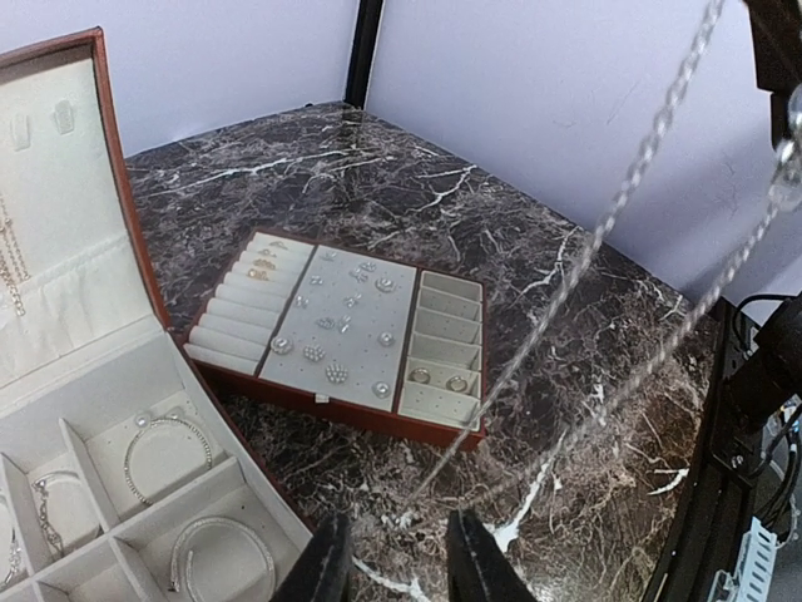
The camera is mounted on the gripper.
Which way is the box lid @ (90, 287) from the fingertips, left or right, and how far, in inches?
Left 6.8 in.
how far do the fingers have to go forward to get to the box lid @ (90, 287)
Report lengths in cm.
Roughly 12.4 cm.
